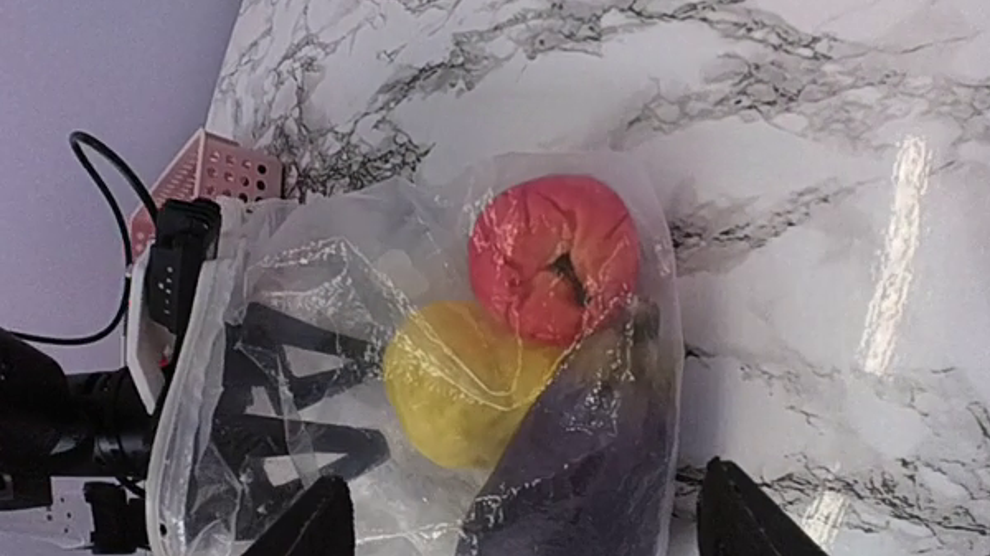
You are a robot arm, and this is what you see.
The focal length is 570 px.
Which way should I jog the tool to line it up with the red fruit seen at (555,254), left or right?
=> right
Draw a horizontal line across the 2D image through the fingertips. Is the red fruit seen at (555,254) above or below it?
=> above
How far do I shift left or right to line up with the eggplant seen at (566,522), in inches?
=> right by 0.6 in
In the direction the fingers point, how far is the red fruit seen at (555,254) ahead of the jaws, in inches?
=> 4.2 in
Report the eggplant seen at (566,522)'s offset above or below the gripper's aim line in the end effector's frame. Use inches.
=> down by 2.7 in
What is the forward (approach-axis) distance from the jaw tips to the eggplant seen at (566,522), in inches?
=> 1.6 in
